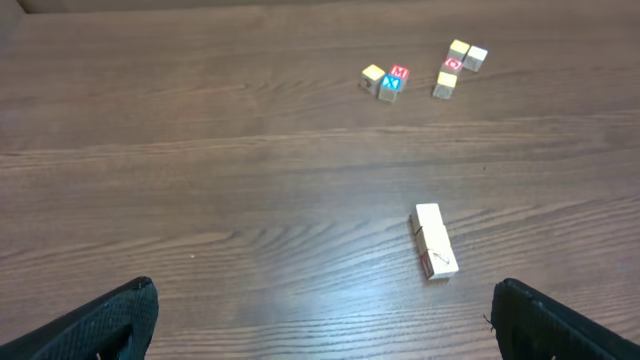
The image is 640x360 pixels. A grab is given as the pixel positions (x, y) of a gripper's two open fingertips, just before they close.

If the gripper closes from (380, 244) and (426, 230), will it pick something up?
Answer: No

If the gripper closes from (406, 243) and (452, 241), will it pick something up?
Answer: Yes

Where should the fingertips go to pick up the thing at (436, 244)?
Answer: [[406, 248], [453, 238]]

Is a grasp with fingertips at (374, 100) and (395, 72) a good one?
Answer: Yes

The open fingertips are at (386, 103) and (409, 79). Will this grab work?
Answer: Yes

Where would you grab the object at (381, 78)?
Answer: [[357, 78], [407, 89]]

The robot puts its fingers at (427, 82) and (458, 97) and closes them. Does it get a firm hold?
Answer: Yes

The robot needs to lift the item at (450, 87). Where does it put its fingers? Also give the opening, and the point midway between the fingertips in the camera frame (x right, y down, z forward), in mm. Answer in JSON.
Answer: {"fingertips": [[428, 85], [456, 94]], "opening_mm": 50, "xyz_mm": [214, -160, 571]}

